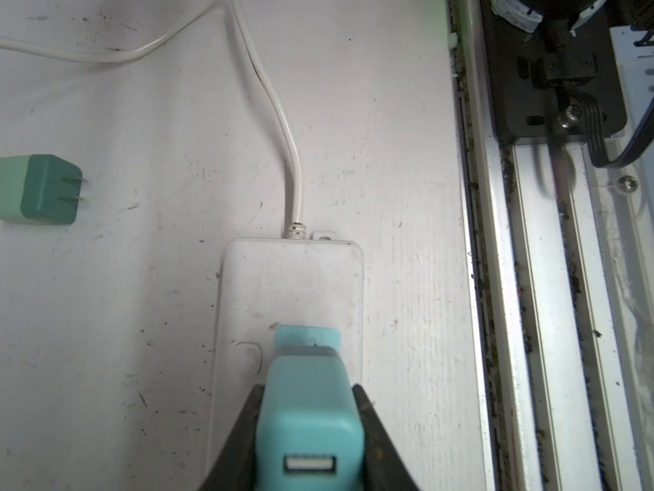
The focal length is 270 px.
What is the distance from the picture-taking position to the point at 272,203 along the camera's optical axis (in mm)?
187

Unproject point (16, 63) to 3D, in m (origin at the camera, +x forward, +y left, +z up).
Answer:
(0.209, 0.261, 0.143)

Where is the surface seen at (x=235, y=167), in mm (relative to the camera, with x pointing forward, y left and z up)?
(191, 66, 52)

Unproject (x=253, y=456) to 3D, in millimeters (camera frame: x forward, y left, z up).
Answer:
(69, 19, -49)

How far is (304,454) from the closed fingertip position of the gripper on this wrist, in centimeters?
3.2

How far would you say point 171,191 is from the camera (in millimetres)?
190

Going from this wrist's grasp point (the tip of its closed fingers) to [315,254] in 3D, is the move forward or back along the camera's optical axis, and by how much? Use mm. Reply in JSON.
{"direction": "forward", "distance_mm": 56}

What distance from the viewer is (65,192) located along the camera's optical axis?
18.0 cm

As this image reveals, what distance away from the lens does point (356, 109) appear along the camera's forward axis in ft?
0.64

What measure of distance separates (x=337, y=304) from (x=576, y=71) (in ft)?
0.65

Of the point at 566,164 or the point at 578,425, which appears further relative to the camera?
the point at 566,164

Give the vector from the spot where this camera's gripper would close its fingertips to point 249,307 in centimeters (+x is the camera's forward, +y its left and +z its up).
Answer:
(5.2, 3.4, 1.8)

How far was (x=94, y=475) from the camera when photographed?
0.541 ft

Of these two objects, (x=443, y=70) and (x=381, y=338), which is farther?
(x=443, y=70)

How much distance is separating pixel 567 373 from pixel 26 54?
450 mm

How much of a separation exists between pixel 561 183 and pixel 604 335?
88 millimetres

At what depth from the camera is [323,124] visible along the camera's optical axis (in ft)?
0.64

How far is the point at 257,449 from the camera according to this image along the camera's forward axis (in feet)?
0.22

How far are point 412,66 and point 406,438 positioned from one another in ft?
0.75

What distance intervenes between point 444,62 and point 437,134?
51 mm

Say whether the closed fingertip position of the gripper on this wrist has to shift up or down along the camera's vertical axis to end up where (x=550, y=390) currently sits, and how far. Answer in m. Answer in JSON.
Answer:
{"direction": "down", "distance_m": 0.029}

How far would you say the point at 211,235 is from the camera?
18.5 cm

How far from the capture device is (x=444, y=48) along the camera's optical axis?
0.20 meters

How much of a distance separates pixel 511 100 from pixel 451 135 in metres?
0.04
